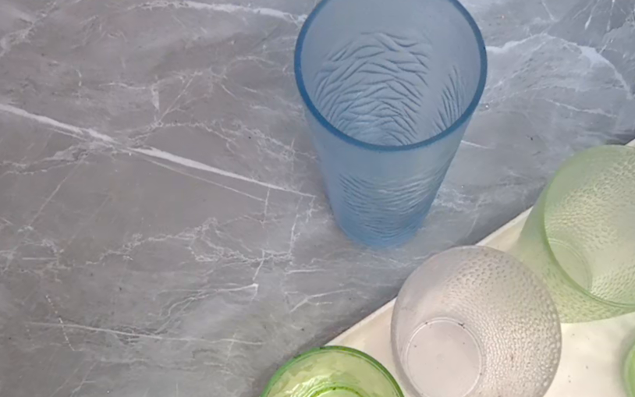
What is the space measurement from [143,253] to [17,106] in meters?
0.146

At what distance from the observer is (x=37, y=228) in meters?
0.376

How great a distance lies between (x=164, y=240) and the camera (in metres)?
0.365

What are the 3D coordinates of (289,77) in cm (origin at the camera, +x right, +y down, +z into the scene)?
(-1.8, -8.0, 40.7)

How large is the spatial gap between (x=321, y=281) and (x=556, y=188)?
159 millimetres

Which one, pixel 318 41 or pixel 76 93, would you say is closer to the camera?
pixel 318 41

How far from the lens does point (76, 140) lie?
1.314 feet

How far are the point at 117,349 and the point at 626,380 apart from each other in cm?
32.0

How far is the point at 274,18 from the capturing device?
0.429 metres

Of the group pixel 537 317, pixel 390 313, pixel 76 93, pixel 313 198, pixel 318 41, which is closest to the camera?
pixel 537 317

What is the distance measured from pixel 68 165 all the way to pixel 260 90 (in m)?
0.143

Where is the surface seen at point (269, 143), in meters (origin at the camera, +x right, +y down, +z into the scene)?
(-0.032, -0.033, 0.387)

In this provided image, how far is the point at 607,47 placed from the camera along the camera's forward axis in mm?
396

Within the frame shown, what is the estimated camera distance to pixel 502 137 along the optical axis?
0.374 meters

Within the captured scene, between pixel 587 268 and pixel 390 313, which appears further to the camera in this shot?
pixel 390 313

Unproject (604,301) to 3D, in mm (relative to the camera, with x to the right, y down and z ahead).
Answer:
(131, 44, 225)

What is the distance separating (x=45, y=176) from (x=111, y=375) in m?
0.142

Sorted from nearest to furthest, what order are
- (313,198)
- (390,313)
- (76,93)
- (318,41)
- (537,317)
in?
(537,317) < (318,41) < (390,313) < (313,198) < (76,93)

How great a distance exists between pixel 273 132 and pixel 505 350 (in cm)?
22.9

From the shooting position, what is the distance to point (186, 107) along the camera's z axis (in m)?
0.404

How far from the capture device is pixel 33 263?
36.7 cm

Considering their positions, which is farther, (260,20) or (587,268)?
(260,20)

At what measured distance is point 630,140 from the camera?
1.199ft
